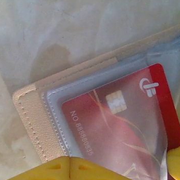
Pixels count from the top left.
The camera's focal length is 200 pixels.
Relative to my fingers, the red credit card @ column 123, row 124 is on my right.
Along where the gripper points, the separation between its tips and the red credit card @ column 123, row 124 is 19 millimetres.
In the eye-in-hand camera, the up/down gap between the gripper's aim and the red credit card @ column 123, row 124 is 11 millimetres up.
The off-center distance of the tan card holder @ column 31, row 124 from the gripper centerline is 21 millimetres to the left.
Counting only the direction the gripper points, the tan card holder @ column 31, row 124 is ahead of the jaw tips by 22 millimetres.
